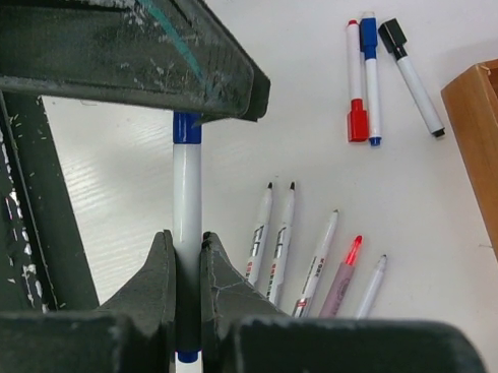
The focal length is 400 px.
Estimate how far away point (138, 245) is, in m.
0.329
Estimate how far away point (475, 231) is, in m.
0.304
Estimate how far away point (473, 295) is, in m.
0.297
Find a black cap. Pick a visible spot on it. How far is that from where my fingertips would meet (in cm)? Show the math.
Where the fingertips would meet: pixel (192, 241), depth ≈ 14.9 cm
Black cap: pixel (394, 40), depth ≈ 32.2 cm
Ahead = object depth - fingertip depth = 32.2 - 14.9 = 17.3 cm
Right of the fingertips ≈ 16.4 cm
Down from the fingertips ≈ -14.5 cm
Distance = sqrt(ahead^2 + right^2 + down^2) = sqrt(17.3^2 + 16.4^2 + (-14.5)^2) = 27.9 cm
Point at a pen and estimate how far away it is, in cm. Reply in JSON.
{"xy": [302, 309], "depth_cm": 30.0}
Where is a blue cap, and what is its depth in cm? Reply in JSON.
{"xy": [187, 131], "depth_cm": 11.9}
